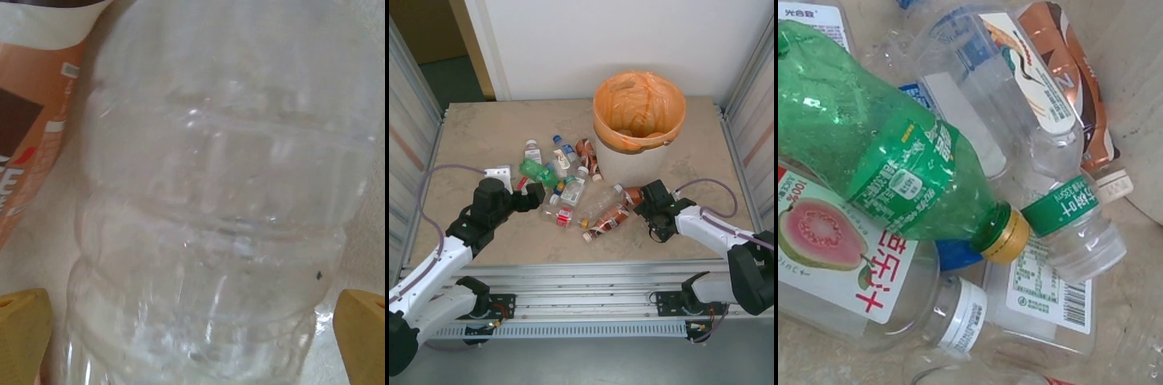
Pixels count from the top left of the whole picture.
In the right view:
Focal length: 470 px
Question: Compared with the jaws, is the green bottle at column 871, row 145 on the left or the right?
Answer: left

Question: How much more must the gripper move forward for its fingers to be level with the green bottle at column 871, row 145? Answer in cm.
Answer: roughly 11.9 centimeters

